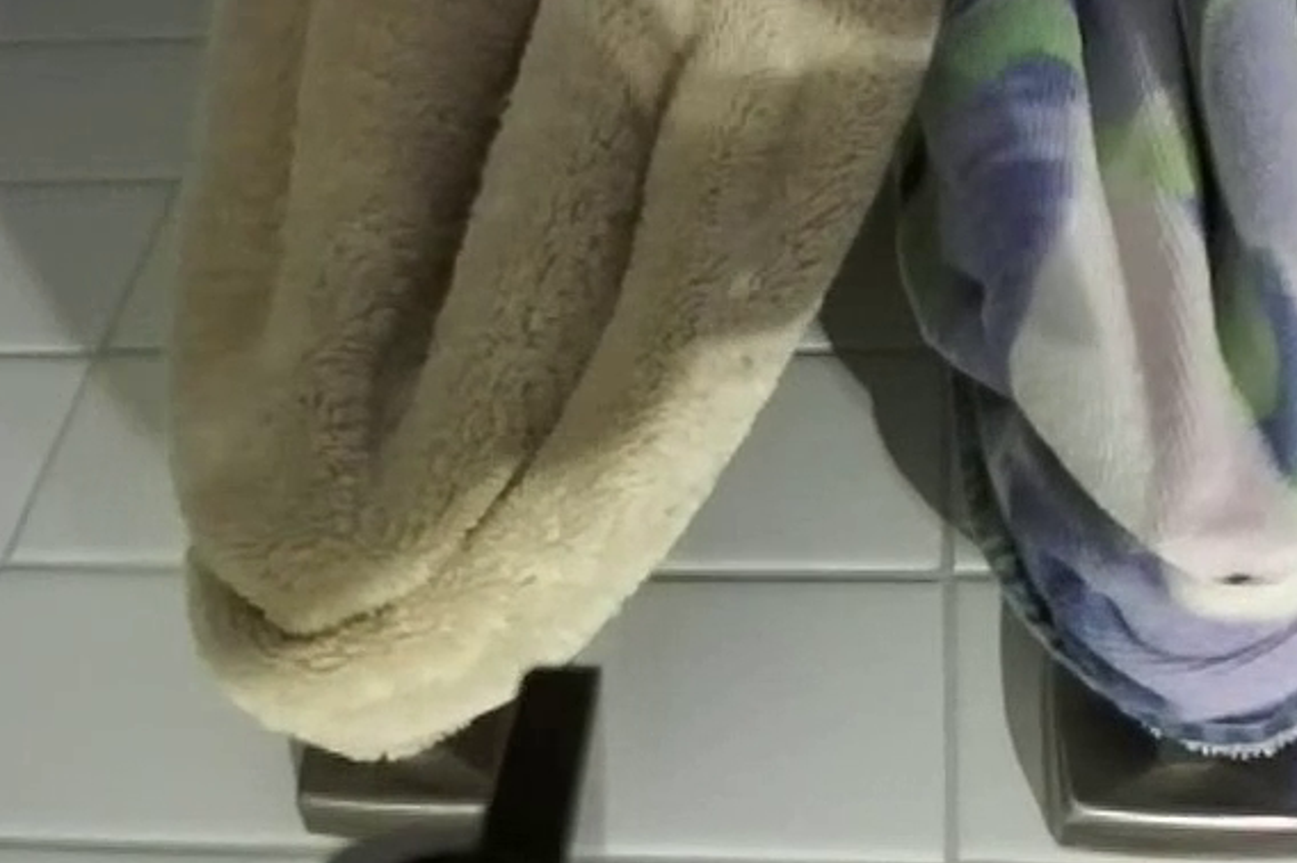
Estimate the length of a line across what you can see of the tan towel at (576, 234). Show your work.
Physical span: about 13.1 cm
Edges: (195, 178), (832, 272)
Span in pixels = sqrt((832 - 195)^2 + (272 - 178)^2) = 644 px
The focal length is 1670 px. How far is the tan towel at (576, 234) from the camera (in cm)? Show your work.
Depth = focal length * physical span / span in pixels = 1670 * 13.1 / 644 = 34.0 cm
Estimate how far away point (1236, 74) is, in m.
0.301
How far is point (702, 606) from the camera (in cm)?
38.1
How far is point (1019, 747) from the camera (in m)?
0.351
